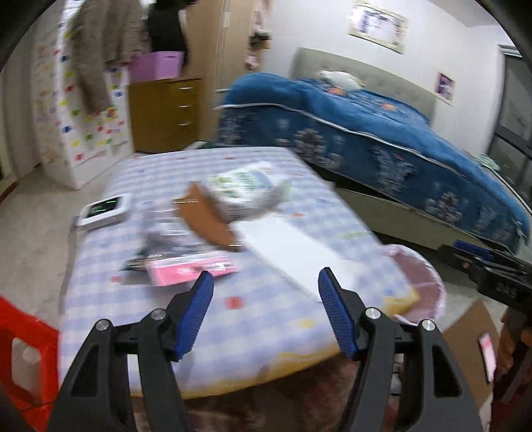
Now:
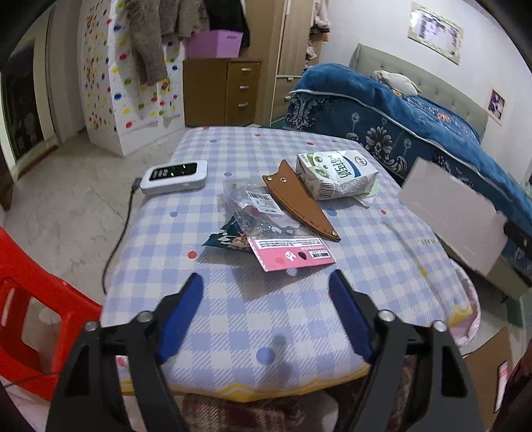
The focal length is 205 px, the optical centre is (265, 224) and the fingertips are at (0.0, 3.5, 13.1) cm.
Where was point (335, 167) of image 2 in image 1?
[244, 184]
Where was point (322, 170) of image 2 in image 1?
[228, 190]
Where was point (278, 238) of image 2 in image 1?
[179, 256]
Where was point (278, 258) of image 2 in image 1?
[172, 274]
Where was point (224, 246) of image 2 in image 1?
[136, 269]
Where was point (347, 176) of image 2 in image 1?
[257, 189]
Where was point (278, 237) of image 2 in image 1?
[179, 255]
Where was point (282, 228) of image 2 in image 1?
[185, 247]
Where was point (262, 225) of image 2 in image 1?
[166, 247]
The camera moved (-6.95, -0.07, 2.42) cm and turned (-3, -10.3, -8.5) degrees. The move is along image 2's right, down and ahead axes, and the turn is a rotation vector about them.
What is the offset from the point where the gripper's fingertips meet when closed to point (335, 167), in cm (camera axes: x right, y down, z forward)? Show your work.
Match in image 1: (244, 184)
Lens distortion: too large to triangulate
Depth by eye ≈ 26.1 cm
Right of the camera ≈ 9.6 cm
Down from the camera ≈ -7.8 cm
From the fingertips = (right, down, depth) - fingertips = (9.6, -7.8, 26.1) - (0.0, 3.5, 13.1) = (9.6, -11.3, 13.0) cm
Is that point where the fingertips would close? no
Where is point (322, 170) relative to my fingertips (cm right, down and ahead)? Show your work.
Match in image 1: (228, 190)
Lens distortion: too large to triangulate
Depth by eye ≈ 25.4 cm
Right of the camera ≈ 7.4 cm
Down from the camera ≈ -7.0 cm
From the fingertips = (right, down, depth) - fingertips = (7.4, -7.0, 25.4) - (0.0, 3.5, 13.1) = (7.4, -10.5, 12.3) cm
Is that point where the fingertips would close? no
